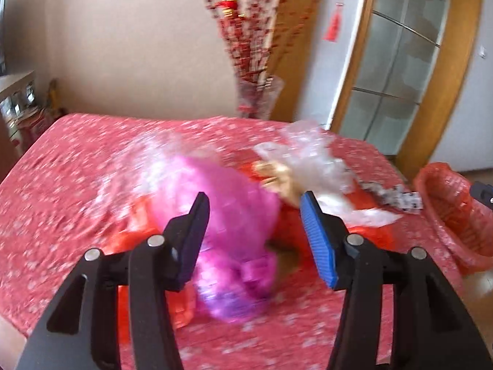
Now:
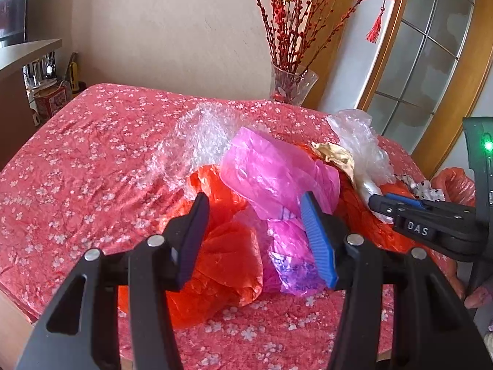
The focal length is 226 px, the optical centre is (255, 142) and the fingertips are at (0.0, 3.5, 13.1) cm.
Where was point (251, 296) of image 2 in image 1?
[184, 320]
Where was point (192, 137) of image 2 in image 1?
[135, 167]
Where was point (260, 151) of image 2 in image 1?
[189, 180]
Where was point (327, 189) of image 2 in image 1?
[259, 214]
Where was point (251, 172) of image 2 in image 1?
[178, 201]
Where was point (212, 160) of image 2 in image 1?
[152, 189]
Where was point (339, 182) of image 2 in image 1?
[276, 205]
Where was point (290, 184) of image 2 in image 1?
[214, 213]
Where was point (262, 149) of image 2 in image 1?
[191, 177]
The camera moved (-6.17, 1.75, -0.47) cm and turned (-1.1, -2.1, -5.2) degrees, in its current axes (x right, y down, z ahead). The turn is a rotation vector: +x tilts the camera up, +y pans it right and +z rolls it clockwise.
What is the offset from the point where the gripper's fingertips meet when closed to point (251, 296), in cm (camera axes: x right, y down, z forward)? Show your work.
In image 1: (184, 320)
Lens distortion: too large to triangulate
Depth ≈ 14.3 cm
Right of the camera ≈ -0.3 cm
Down from the camera ≈ 11.7 cm
Offset = (right, down, depth) − fingertips = (-0.3, 11.7, 14.3) − (0.0, 3.5, 13.1) = (-0.3, 8.2, 1.2) cm
If I closed now, would that point be between the fingertips? no
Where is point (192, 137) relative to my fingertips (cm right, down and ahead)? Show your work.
In image 1: (135, 167)
Lens distortion: too large to triangulate
Depth ≈ 25.4 cm
Right of the camera ≈ -7.3 cm
Down from the camera ≈ -0.6 cm
Offset = (right, down, depth) − fingertips = (-7.3, -0.6, 25.4) − (0.0, 3.5, 13.1) = (-7.3, -4.1, 12.3) cm
If I closed now, would that point be between the fingertips? no
